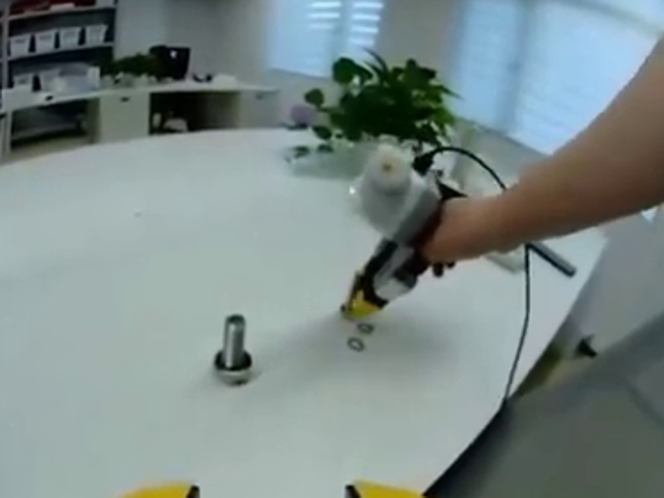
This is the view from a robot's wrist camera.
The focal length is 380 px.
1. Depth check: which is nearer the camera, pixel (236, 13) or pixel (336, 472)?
pixel (336, 472)
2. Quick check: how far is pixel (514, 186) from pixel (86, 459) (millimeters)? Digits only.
427
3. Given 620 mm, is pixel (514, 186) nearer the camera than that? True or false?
True.
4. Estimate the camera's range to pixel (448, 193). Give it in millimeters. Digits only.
358
